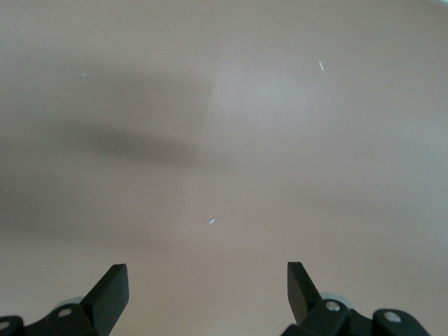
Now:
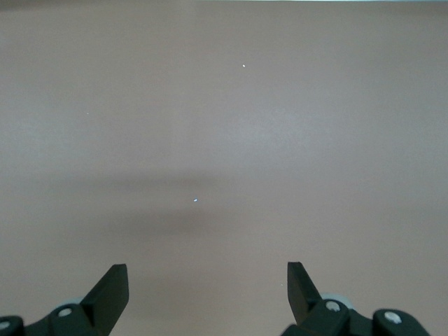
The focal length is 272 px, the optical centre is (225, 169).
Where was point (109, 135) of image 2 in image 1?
[112, 118]
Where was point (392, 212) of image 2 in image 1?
[415, 268]
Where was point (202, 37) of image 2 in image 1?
[279, 9]
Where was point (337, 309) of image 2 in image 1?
on the gripper
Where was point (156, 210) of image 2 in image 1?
[160, 225]
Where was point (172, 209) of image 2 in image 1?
[181, 228]
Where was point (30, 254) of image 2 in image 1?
out of view
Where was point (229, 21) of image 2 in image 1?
out of view
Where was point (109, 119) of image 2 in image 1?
[116, 95]
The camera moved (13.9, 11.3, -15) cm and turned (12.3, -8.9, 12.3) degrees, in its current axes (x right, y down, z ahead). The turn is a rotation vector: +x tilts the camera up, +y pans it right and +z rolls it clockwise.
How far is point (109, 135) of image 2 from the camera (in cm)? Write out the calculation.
Same point in image 1: (112, 118)
Lens distortion: small
Corrected for the turn = (112, 118) rotated by (-12.3, 8.9, -12.3) degrees = (158, 197)
Disparity in y = 197 − 135 = 62 px
Pixels from centre = 197 − 169 = 28 px
Depth = (focal length × move down − pixels from centre × move ahead) ÷ disparity = (272 × 11.3 − 28 × (-15)) ÷ 62 = (3073.6 − (-420)) ÷ 62 = 3493.6 ÷ 62 = 56.3 cm
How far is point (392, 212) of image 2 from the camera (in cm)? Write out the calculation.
Same point in image 1: (415, 268)
Lens distortion: small
Corrected for the turn = (415, 268) rotated by (-12.3, 8.9, -12.3) degrees = (541, 300)
Disparity in x = 541 − 392 = 149 px
Pixels from centre = 541 − 225 = 316 px
Depth = (focal length × move right − pixels from centre × move ahead) ÷ disparity = (272 × 13.9 − 316 × (-15)) ÷ 149 = (3780.8 − (-4740)) ÷ 149 = 8520.8 ÷ 149 = 57.2 cm
